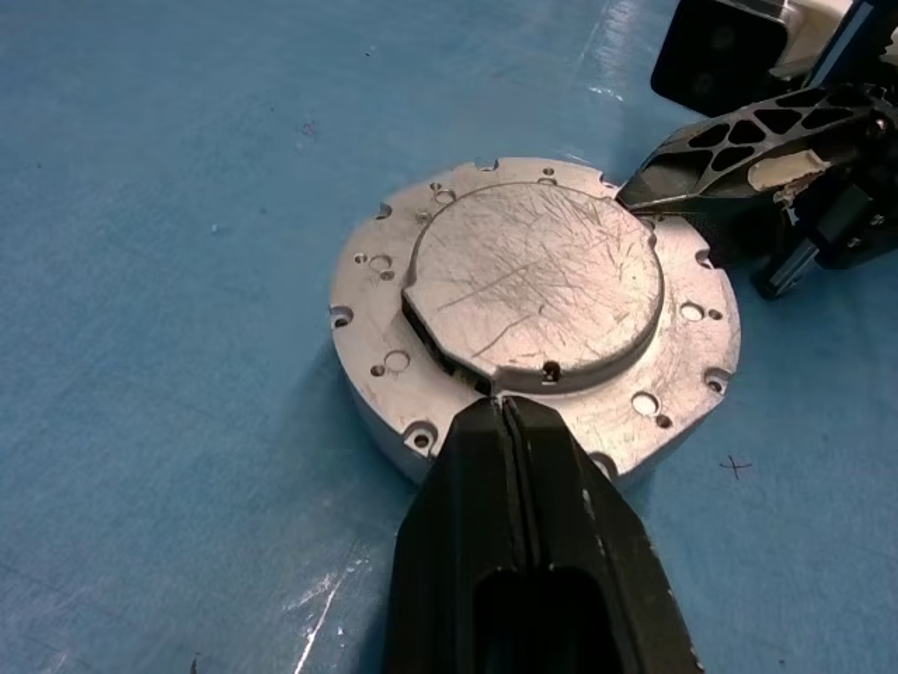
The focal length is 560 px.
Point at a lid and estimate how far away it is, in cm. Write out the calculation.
Position in the image: (532, 281)
Edges: (413, 260), (656, 317)
Apparent size = sqrt((656 - 413)^2 + (317 - 260)^2) = 250 px
True size: about 5.2 cm
Distance from the camera = focal length * true size / apparent size = 560 * 5.2 / 250 = 11.6 cm
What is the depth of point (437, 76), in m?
0.244
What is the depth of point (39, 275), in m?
0.153
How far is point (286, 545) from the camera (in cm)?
12.0
